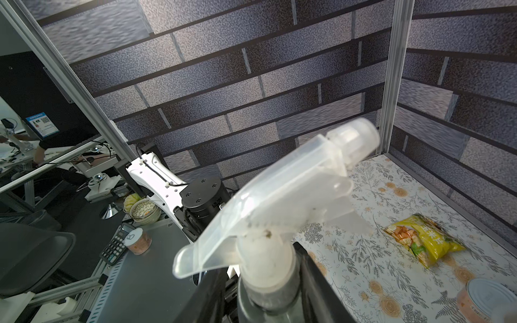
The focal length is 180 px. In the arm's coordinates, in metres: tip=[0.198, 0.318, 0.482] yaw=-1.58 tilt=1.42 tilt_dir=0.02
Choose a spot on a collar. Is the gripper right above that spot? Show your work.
Collar: pixel (265, 262)
Where the gripper would land: (262, 266)
Offset right in the picture: about 0.006 m
Offset up in the picture: about -0.009 m (as if seen from straight overhead; perspective puts the point's pixel above the landing spot)
Picture right, in the arm's axes = (cos(yaw), sin(yaw)) = (cos(-1.58), sin(-1.58)) = (-0.009, -1.000)
Picture up, in the arm's axes = (-sin(yaw), cos(yaw)) = (1.000, -0.009)
Move = offset right * picture right + offset up * picture up = 0.006 * (-0.009, -1.000) + (-0.009) * (1.000, -0.009) = (-0.009, -0.006) m
New position = tip + move = (0.198, 0.318) + (-0.009, -0.006) = (0.189, 0.312) m
Distance to move = sqrt((-0.009)^2 + (-0.006)^2) = 0.011 m
Lined up (within 0.02 m)? 0.011 < 0.02, so yes
